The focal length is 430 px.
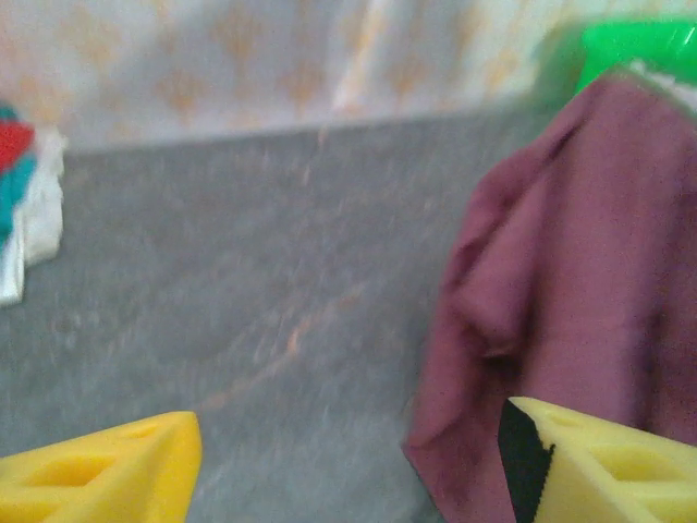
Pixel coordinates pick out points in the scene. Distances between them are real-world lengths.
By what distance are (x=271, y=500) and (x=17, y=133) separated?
1.361 feet

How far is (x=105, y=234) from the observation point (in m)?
0.40

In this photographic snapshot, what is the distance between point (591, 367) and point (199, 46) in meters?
0.47

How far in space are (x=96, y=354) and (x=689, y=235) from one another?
0.40 metres

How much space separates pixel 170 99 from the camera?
489mm

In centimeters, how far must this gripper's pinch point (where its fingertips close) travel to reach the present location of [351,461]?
23.7

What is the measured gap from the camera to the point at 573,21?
572mm

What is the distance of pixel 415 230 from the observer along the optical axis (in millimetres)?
446

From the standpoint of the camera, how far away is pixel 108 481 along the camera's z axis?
0.207 ft

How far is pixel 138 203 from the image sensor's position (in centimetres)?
42.6

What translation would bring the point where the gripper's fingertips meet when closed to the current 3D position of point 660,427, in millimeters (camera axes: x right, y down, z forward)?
(155, 46, 115)

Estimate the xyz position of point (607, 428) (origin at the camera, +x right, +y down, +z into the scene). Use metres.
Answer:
(0.046, 0.029, 0.074)

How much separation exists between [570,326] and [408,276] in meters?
0.19

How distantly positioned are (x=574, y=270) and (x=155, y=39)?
1.459ft

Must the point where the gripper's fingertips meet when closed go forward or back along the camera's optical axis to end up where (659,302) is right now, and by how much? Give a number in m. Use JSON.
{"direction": "forward", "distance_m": 0.127}

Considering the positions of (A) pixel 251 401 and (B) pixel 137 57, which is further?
(B) pixel 137 57

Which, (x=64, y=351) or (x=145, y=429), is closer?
(x=145, y=429)

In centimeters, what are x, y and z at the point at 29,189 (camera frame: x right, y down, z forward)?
(-29.7, -7.0, 40.2)

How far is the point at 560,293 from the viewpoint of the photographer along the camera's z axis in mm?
241

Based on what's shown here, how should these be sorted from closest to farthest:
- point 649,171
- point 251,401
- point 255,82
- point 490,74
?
point 649,171 < point 251,401 < point 255,82 < point 490,74

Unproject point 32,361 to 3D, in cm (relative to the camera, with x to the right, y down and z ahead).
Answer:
(-23.6, 7.5, 32.2)

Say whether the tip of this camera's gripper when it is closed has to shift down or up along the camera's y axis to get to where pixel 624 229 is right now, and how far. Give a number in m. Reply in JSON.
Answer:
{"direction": "up", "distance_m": 0.053}

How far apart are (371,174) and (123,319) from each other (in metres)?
0.29

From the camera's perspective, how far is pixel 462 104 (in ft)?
2.00

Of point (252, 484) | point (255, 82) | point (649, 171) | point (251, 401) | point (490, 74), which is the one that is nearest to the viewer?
point (649, 171)

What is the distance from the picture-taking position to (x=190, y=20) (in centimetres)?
43.2

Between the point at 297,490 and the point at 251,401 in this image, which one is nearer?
the point at 297,490
